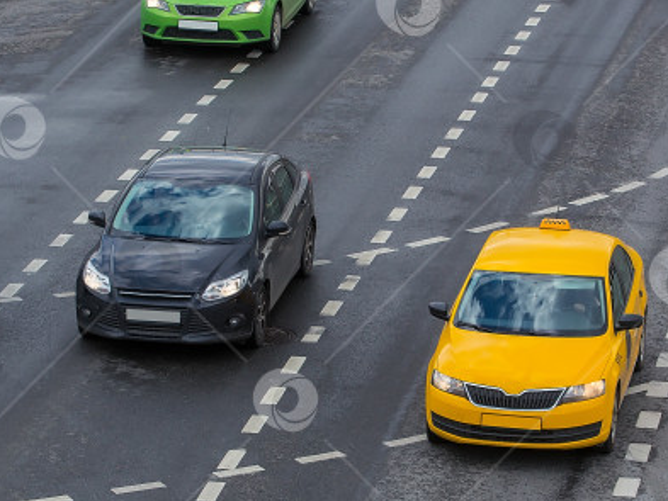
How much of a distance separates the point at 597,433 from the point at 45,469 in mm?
5170

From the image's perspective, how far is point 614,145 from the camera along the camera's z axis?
29.8 m

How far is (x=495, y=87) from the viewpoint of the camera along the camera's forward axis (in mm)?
32168

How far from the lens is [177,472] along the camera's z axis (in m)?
20.2

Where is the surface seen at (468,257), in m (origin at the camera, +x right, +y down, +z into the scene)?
(1.60, 0.08, 25.80)

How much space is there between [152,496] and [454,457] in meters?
2.93

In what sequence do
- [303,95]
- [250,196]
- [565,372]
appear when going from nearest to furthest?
[565,372]
[250,196]
[303,95]

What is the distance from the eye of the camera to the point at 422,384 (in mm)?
22321

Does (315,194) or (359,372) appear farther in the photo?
(315,194)

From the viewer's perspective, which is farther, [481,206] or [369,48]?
[369,48]

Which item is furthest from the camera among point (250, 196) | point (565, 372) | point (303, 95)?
point (303, 95)

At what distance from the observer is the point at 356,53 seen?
33.9m

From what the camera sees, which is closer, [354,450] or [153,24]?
[354,450]

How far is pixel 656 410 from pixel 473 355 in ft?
7.26

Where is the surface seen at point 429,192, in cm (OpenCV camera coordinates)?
(123, -75, 2803)

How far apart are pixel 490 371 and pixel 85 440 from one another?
3.96 metres

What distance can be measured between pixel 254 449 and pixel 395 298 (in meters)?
4.47

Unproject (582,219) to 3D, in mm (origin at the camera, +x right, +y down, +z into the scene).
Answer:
(3100, -383, 26998)

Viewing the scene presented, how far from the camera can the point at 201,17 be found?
109ft

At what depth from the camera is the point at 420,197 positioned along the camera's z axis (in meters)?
27.8

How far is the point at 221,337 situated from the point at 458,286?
342 centimetres

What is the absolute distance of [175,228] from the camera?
23.6 meters

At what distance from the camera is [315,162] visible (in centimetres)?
2912
